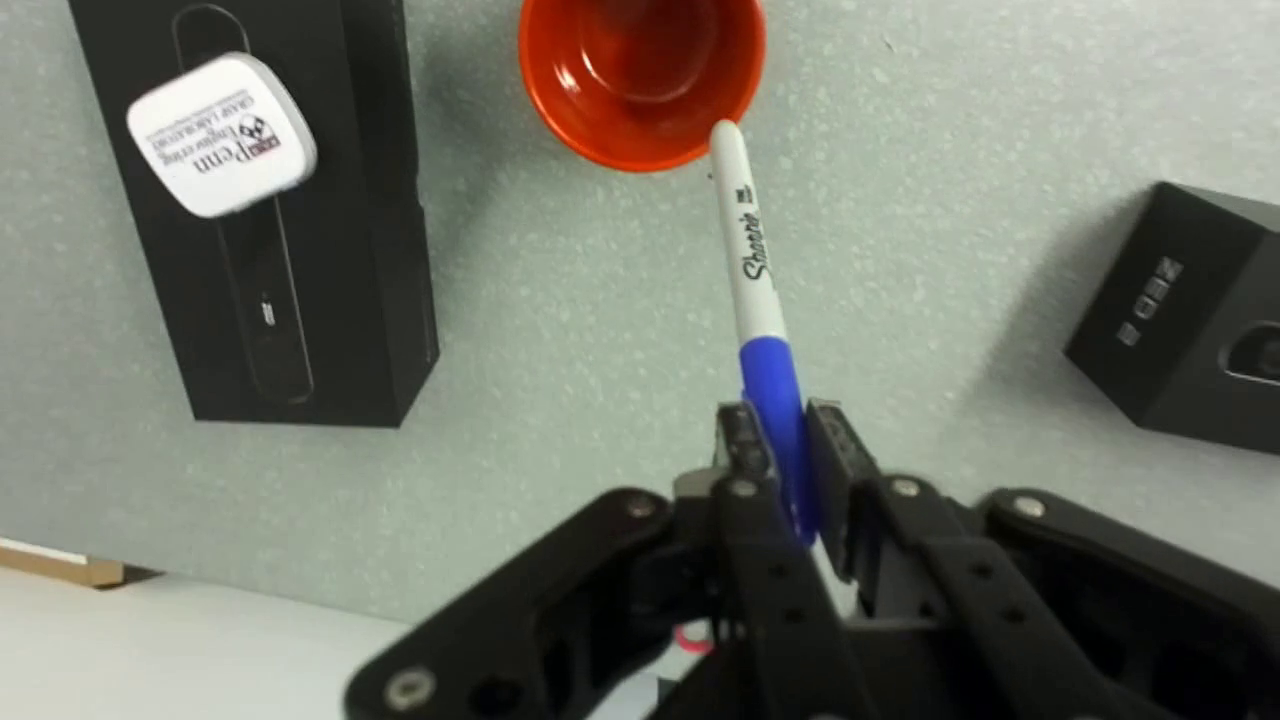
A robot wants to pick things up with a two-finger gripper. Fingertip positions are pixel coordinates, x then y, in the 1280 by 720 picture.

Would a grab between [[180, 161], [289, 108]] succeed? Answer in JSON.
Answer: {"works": false, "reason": "too_narrow"}

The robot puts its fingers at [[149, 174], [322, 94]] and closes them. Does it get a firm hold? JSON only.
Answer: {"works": true}

